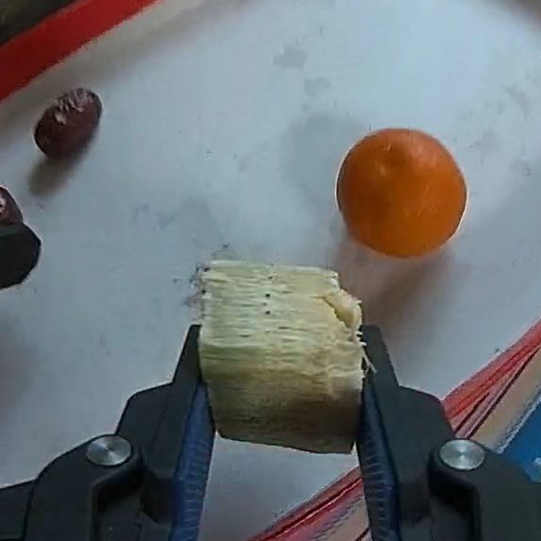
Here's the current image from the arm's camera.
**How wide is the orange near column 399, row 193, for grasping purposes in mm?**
35 millimetres.

